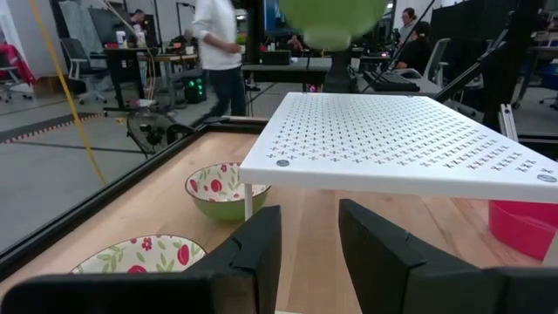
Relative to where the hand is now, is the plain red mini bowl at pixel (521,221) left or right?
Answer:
right
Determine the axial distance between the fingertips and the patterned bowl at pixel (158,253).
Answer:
5.3 in
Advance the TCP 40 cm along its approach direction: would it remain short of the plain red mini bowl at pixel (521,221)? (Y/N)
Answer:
N
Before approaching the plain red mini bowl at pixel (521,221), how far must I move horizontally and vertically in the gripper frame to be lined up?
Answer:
right by 10.7 in and down by 4.9 in
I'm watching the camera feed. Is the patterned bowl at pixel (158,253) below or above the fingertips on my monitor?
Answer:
below
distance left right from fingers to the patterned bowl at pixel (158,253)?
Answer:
left by 5.2 in
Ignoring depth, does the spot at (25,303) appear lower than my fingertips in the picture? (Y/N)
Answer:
Y
